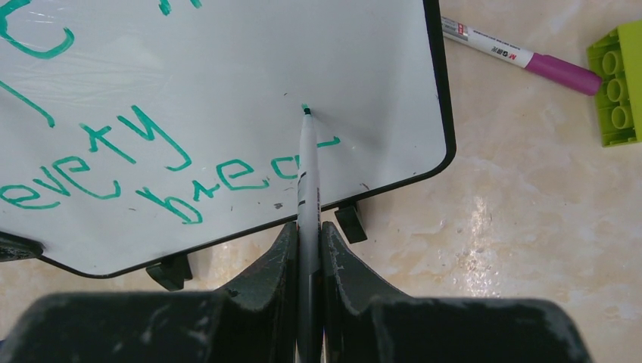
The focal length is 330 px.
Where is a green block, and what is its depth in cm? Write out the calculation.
Position in the image: (614, 53)
Edges: (614, 29), (614, 145)
Apparent size = 145 - 29 = 116 px
Physical size ~ 6.4 cm
Depth = focal length * physical size / apparent size = 330 * 6.4 / 116 = 18.2 cm
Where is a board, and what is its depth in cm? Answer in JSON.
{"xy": [154, 90], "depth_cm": 14.8}
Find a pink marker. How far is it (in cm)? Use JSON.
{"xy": [546, 66], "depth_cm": 20.0}
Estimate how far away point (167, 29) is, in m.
0.13
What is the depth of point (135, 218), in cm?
21.7
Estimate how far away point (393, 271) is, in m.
0.23
